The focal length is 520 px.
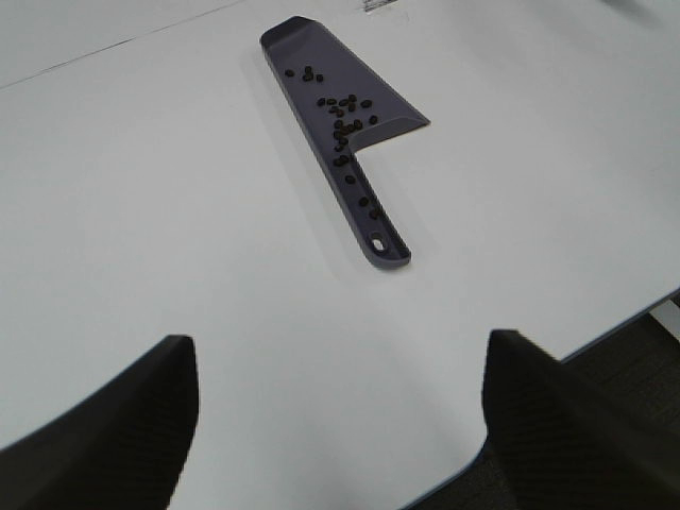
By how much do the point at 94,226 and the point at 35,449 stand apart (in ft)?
1.376

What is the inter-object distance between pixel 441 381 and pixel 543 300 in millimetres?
98

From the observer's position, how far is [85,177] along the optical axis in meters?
0.490

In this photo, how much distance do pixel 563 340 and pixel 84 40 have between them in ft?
1.945

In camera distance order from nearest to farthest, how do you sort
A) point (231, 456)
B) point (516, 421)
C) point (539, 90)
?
point (516, 421), point (231, 456), point (539, 90)

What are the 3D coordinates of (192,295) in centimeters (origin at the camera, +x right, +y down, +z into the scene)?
(-11.3, 5.0, 40.8)

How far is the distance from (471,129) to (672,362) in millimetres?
894

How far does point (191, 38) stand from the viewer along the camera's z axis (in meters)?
0.597

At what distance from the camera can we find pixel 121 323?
40.0 cm

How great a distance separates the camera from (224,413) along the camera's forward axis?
352 millimetres

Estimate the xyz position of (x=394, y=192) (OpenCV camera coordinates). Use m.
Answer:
(0.049, -0.034, 0.450)

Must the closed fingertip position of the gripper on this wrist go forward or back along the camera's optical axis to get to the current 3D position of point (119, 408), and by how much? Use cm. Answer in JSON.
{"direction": "back", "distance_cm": 3.6}

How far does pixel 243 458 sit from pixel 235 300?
115mm

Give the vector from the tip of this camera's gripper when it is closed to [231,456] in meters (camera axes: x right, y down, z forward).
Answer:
(-0.068, 0.111, 0.215)

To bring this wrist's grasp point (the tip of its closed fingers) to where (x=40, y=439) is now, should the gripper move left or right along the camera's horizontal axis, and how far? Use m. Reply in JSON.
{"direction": "left", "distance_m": 0.043}

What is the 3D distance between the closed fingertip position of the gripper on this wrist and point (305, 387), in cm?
24.8

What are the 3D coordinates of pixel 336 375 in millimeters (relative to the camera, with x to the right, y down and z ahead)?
(-1, 98, 359)

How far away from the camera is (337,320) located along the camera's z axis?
1.258 feet

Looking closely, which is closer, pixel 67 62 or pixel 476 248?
pixel 476 248

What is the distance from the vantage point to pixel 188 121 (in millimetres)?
520

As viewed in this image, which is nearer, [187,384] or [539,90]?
[187,384]

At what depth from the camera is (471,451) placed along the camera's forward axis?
0.318 meters

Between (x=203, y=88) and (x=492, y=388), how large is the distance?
0.501 metres

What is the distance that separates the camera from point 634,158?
44.5cm

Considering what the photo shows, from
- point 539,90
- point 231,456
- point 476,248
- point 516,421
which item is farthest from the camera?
point 539,90

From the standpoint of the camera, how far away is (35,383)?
37.9 centimetres

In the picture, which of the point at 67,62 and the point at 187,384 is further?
the point at 67,62
